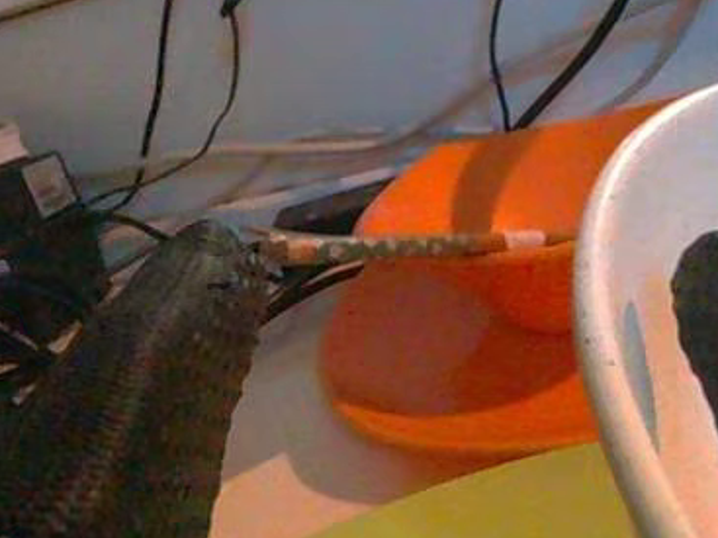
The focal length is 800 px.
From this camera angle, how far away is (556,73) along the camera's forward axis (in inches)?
18.34

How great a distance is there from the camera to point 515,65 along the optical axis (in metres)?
0.471

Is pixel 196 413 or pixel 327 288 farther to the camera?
pixel 327 288

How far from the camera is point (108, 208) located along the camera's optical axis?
56.4 centimetres

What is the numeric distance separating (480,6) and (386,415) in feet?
0.922

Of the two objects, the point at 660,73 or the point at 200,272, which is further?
the point at 660,73

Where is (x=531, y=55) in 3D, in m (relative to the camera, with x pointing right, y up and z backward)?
(0.104, 0.129, -0.466)

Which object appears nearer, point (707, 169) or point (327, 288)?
point (707, 169)

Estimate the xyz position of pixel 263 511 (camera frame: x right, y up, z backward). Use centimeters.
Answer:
(-3.2, -8.2, -27.6)

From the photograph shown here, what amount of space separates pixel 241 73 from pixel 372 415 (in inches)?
11.82

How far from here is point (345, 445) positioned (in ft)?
0.983

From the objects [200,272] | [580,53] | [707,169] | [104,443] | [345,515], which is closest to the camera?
[104,443]

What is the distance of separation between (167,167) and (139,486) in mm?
499

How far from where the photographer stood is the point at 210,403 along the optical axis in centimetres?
8.5

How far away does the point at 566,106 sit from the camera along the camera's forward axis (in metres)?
0.485

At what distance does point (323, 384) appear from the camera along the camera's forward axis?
31.4cm

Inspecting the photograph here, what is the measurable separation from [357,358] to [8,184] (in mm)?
281

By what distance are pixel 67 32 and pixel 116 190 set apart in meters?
0.112

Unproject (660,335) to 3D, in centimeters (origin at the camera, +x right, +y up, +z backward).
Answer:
(4.3, -1.0, -11.2)

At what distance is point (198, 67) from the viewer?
0.519m

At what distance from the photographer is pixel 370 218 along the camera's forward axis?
1.159 ft

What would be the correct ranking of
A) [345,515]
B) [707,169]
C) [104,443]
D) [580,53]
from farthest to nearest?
[580,53]
[345,515]
[707,169]
[104,443]

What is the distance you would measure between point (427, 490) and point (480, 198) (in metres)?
0.189
